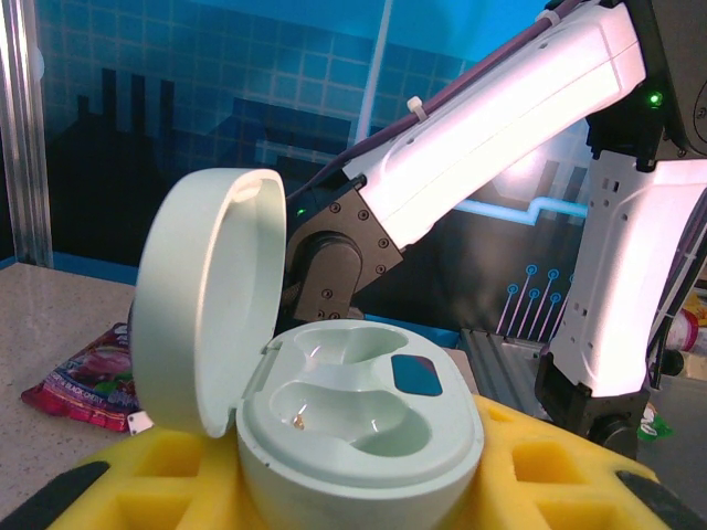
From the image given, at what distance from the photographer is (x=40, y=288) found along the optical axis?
0.599 meters

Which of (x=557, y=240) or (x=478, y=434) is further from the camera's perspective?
(x=557, y=240)

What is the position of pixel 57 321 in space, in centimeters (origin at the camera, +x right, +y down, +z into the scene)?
(-37.4, 7.3, 53.9)

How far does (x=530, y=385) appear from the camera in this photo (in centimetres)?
60.3

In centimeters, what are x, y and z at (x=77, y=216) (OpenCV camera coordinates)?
(-45.4, -7.8, 70.1)

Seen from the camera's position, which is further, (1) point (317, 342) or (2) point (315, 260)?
(2) point (315, 260)

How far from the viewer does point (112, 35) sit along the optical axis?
23.52 inches

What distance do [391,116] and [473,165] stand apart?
387mm

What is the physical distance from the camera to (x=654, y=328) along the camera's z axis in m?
0.608

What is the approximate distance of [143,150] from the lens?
0.655 m

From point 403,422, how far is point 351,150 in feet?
0.813

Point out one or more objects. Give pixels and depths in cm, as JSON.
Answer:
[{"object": "case", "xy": [365, 409], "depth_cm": 7.1}]

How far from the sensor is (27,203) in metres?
0.668

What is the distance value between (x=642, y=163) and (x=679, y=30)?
0.261 feet

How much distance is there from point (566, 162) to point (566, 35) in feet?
1.392

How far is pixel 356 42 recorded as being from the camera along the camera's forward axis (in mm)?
584

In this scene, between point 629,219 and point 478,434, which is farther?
point 629,219

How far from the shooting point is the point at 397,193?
25.6 cm
